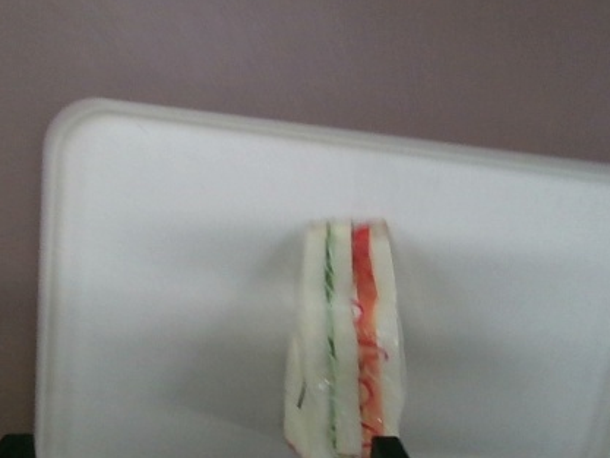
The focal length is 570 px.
**Question:** what is distance between point 525,329 and point 261,354
[A] 57 millimetres [B] 96 millimetres [C] 163 millimetres [D] 276 millimetres
**Answer:** C

**Question:** What's the distance from my viewpoint to point 133,310?
[A] 159 millimetres [B] 345 millimetres
**Answer:** B

**Question:** Can you tell how far point 95,109 is from the camera?
[A] 322 millimetres [B] 464 millimetres [C] 669 millimetres
**Answer:** A

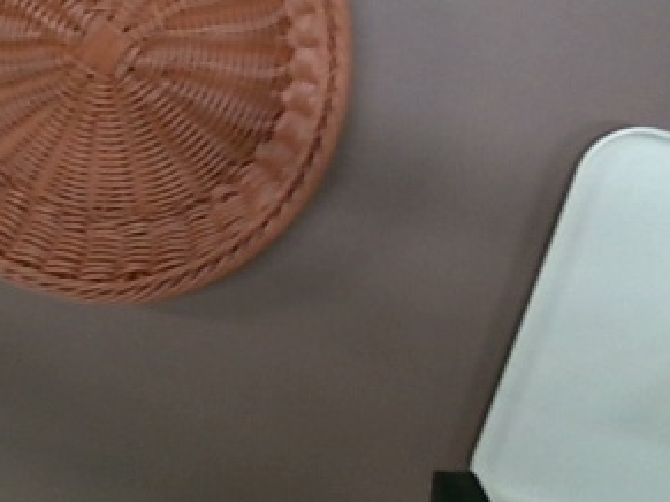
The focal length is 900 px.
**Question:** what is distance between point 183,295 and point 219,328
[A] 19 millimetres [B] 32 millimetres
**Answer:** B

**Question:** What's the distance from my viewpoint to point 369,180?
[A] 1133 millimetres [B] 553 millimetres [C] 4767 millimetres [D] 2324 millimetres
**Answer:** B

**Question:** Can you tell how far point 219,328 is from the camera?
[A] 93 millimetres [B] 318 millimetres [C] 587 millimetres [D] 172 millimetres
**Answer:** C

